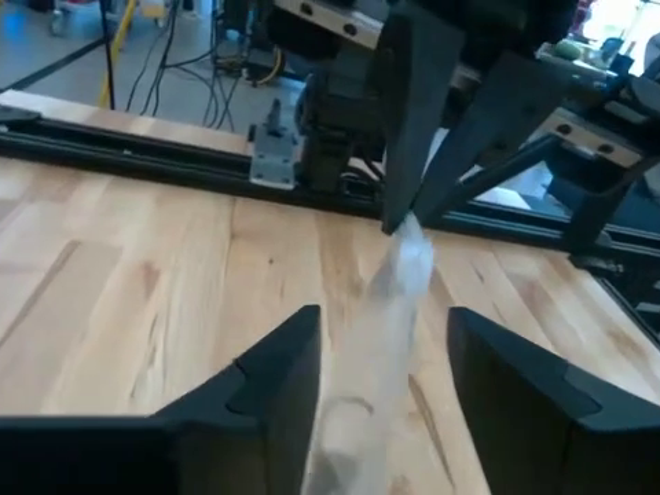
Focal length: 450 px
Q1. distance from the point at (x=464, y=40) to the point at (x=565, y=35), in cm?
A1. About 4.6 cm.

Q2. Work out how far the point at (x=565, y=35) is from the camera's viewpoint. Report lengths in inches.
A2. About 6.8 in.

